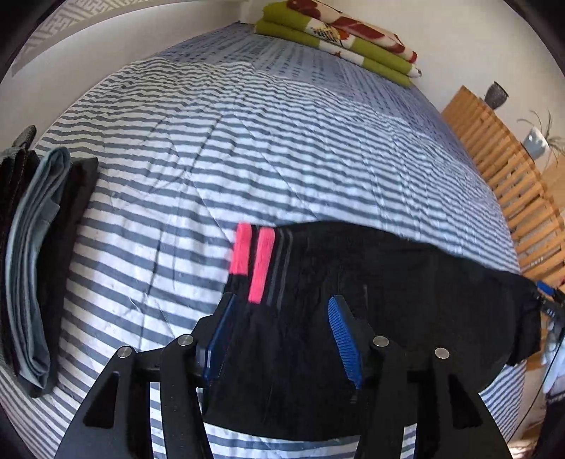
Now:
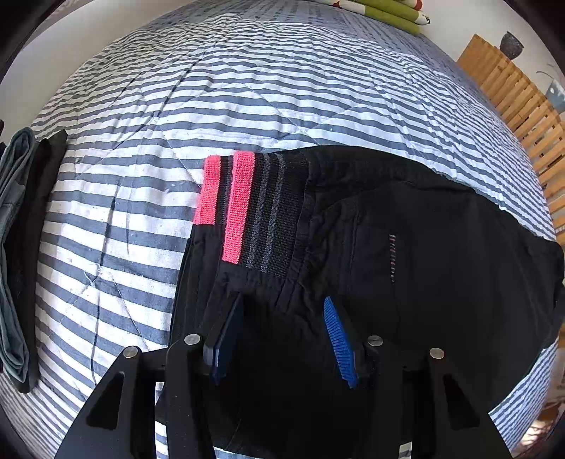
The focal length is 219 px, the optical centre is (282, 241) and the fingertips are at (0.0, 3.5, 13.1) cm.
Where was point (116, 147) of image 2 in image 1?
[153, 192]
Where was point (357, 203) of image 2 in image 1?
[340, 263]
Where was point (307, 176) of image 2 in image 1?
[306, 245]
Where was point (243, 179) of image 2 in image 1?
[266, 246]
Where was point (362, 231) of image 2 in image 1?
[344, 282]
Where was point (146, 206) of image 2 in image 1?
[190, 254]
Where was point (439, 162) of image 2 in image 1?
[406, 228]
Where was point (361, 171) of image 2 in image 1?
[343, 241]
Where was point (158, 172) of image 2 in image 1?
[198, 227]
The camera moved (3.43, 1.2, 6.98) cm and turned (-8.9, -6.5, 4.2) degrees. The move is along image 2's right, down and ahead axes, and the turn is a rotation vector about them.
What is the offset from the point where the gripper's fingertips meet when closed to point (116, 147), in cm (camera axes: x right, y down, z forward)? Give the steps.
In image 1: (153, 192)
Lens distortion: too large to triangulate
Depth ~ 15.3 cm
Right of the camera ~ -16.2 cm
Down from the camera ~ -9.2 cm
Offset = (right, down, depth) - fingertips = (-16.2, -9.2, 15.3) - (0.0, 3.5, 13.1) = (-16.2, -12.7, 2.2) cm
Is that point where the fingertips would close? no
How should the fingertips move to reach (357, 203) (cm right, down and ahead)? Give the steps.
In image 1: (340, 263)
Lens distortion: too large to triangulate
Depth ~ 14.9 cm
Right of the camera ~ 5.4 cm
Down from the camera ~ -2.7 cm
Offset = (right, down, depth) - fingertips = (5.4, -2.7, 14.9) - (0.0, 3.5, 13.1) = (5.4, -6.2, 1.8) cm
Is that point where the fingertips would close? no
